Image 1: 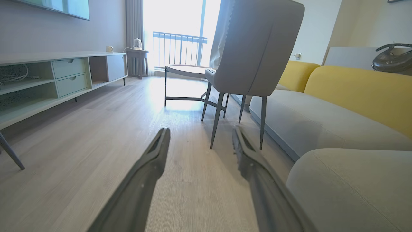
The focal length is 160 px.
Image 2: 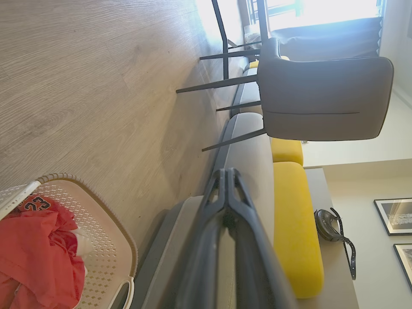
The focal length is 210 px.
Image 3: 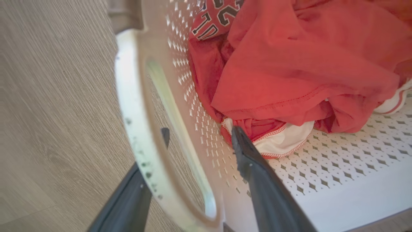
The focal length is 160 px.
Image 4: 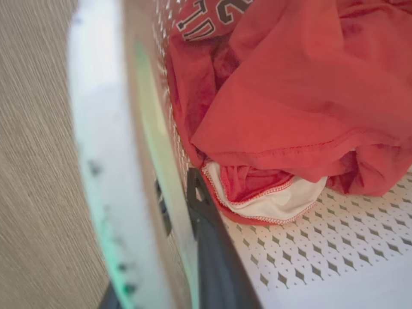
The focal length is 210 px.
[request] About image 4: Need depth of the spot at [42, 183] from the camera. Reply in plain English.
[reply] I'd say 21 centimetres.
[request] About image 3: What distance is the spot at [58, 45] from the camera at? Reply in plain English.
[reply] I'd estimate 20 centimetres.
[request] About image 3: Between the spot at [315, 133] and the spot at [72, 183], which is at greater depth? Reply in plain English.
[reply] Probably the spot at [72, 183].
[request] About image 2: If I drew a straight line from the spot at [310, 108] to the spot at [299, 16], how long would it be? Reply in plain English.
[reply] They're about 332 centimetres apart.
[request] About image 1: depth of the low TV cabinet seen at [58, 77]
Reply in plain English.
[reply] Roughly 131 centimetres.
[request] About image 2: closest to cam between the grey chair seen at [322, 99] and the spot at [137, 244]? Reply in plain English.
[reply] It looks like the spot at [137, 244] is nearer.
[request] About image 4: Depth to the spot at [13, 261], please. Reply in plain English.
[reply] Maybe 23 centimetres.
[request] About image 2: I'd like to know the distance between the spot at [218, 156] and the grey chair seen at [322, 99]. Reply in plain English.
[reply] Looks like 76 centimetres.
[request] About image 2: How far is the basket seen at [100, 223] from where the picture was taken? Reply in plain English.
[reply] Somewhere near 47 centimetres.
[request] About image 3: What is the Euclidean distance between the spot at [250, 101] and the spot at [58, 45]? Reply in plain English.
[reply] ~25 centimetres
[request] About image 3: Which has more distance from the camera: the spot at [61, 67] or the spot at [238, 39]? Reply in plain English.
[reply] The more distant is the spot at [61, 67].
